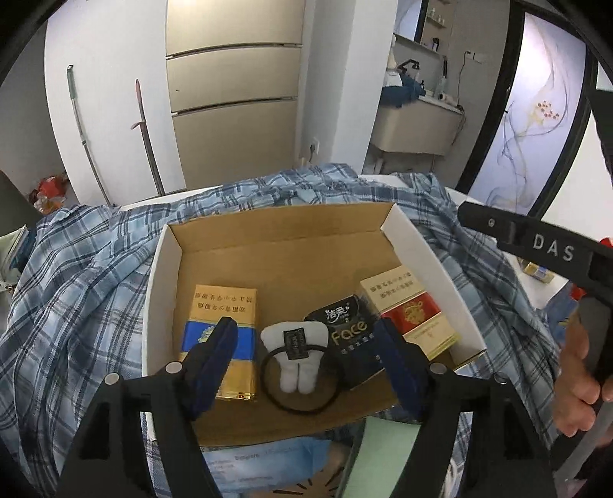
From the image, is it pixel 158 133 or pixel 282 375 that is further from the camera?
pixel 158 133

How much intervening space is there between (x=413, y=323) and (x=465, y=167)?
2012 millimetres

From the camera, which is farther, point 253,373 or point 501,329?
point 501,329

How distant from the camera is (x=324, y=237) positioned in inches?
9.89

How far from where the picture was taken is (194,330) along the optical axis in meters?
0.148

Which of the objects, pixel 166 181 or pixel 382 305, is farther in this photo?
pixel 166 181

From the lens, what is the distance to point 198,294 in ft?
0.553

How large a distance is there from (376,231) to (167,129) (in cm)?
140.2

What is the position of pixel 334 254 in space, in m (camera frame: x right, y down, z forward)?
(0.028, -0.004, 0.237)

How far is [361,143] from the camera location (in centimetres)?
119.6

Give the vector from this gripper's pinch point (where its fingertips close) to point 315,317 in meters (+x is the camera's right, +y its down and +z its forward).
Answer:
(0.007, 0.008, 0.037)

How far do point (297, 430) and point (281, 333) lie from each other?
70mm

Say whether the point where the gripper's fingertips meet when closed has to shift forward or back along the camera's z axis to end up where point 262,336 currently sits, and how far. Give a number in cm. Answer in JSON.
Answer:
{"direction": "forward", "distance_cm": 2.5}

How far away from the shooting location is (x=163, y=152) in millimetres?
1150

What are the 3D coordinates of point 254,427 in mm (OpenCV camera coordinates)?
(-35, 114, 126)

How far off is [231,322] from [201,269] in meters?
0.127

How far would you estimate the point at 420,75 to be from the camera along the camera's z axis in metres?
1.278

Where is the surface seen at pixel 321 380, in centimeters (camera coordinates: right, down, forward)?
(1.1, 8.5, 14.9)

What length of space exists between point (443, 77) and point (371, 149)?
3.402 ft

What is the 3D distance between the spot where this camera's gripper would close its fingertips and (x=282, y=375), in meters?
0.049

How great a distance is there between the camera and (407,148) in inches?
51.66

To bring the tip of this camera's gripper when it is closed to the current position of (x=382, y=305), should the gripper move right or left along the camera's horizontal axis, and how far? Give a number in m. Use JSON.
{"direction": "right", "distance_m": 0.061}

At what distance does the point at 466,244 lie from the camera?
22.9cm

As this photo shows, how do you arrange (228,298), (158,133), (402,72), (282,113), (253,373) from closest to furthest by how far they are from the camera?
(253,373)
(228,298)
(282,113)
(158,133)
(402,72)

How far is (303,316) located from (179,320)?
10.5cm

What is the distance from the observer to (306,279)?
0.215 m

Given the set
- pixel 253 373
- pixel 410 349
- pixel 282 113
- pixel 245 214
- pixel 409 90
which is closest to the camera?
pixel 410 349
